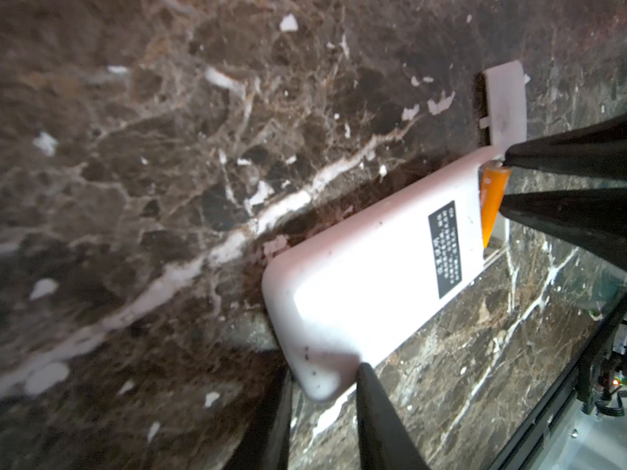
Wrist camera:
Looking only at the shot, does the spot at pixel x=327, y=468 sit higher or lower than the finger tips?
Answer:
Lower
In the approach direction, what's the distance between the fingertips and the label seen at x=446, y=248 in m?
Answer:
0.032 m
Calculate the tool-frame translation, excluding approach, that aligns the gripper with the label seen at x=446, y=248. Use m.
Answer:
Right by 0.053 m, up by 0.031 m
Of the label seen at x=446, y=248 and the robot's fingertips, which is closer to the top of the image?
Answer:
The label seen at x=446, y=248
